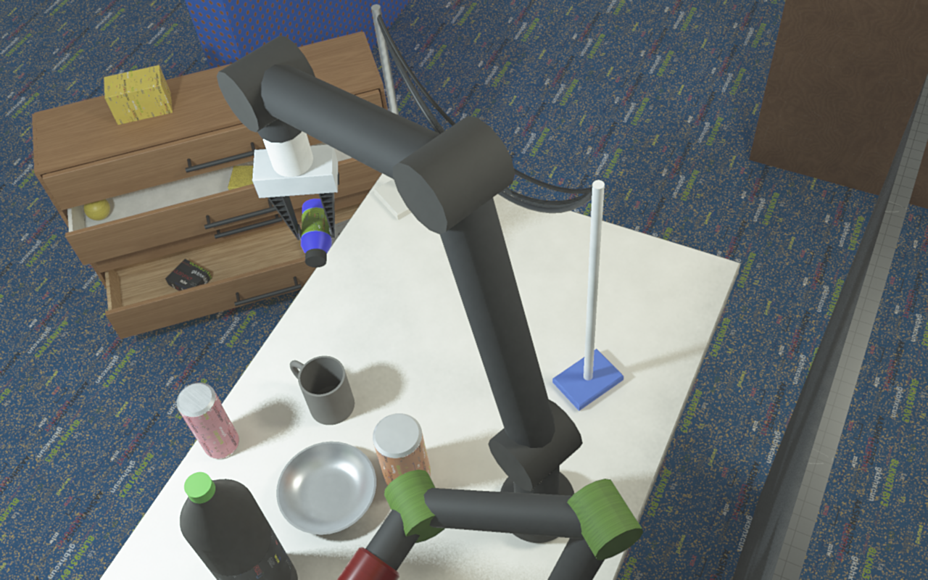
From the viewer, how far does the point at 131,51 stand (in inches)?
124.46

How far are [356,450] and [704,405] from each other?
1116 millimetres

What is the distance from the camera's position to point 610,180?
2683mm

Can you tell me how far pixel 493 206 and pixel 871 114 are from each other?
178.0 centimetres

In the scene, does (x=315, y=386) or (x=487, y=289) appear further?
(x=315, y=386)

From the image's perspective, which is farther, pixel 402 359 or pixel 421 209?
pixel 402 359

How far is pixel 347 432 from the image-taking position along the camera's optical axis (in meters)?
1.44

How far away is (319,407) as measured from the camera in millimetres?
1407

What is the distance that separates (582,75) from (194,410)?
6.360 ft

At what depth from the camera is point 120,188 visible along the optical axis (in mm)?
2138

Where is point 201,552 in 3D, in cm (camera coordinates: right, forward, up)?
(-29.6, 111.1, -29.6)

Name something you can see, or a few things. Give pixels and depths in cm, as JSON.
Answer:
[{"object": "can", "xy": [399, 446], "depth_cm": 128.4}, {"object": "bottle", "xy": [315, 233], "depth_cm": 137.0}]

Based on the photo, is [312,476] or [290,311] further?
[290,311]

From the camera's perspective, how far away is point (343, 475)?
1.40 meters

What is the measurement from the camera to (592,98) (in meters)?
2.88

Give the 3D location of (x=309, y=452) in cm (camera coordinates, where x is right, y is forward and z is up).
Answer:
(-22.0, 140.0, -23.1)

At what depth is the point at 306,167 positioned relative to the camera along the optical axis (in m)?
1.23

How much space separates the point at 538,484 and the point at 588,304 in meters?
0.24
